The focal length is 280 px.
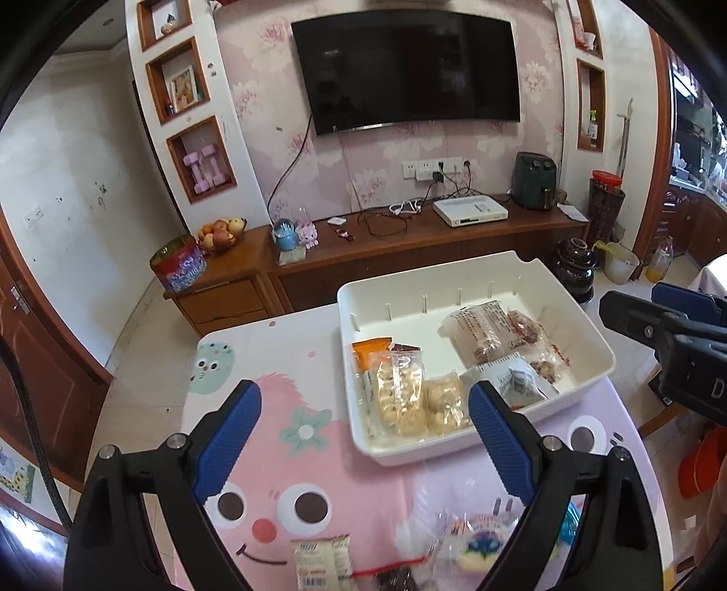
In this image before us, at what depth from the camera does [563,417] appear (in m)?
0.276

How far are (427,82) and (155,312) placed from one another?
2440mm

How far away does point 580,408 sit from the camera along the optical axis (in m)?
0.275

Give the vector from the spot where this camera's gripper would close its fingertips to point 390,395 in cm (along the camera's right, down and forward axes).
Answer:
(3.2, 6.2, 16.9)

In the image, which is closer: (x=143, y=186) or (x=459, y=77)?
(x=459, y=77)

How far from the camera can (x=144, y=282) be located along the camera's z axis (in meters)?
1.964

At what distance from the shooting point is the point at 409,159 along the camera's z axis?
1.296 metres

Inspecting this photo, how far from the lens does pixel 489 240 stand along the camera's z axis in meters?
1.212

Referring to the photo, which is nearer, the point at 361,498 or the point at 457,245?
the point at 361,498

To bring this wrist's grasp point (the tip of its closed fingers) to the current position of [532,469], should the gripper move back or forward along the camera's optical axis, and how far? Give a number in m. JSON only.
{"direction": "back", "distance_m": 0.071}

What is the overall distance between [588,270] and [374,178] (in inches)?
47.37

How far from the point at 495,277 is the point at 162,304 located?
2.389 metres

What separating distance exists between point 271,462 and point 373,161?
137.6 cm

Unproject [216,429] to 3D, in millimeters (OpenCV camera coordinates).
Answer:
(-47, 39, 75)

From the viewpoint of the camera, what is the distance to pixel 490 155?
128.9 centimetres

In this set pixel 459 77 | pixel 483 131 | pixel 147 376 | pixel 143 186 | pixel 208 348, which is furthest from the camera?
pixel 143 186

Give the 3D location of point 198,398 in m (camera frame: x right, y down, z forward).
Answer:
(-0.276, 0.152, 0.399)

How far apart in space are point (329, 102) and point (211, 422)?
1.350 metres

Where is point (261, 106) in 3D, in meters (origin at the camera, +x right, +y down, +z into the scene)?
(-0.479, -0.963, 1.010)

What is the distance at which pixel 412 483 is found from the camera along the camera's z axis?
0.269m

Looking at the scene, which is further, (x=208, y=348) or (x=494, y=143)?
(x=494, y=143)

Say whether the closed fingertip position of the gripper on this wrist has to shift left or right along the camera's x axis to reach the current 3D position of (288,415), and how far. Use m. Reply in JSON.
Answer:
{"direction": "left", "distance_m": 0.101}

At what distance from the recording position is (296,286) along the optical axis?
128.6cm

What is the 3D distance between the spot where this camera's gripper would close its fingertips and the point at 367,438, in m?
0.183

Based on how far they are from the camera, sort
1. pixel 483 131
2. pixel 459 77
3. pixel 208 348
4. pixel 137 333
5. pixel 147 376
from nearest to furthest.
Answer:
pixel 208 348 < pixel 459 77 < pixel 483 131 < pixel 147 376 < pixel 137 333

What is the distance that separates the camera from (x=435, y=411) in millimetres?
299

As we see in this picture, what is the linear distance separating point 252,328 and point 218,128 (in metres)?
1.077
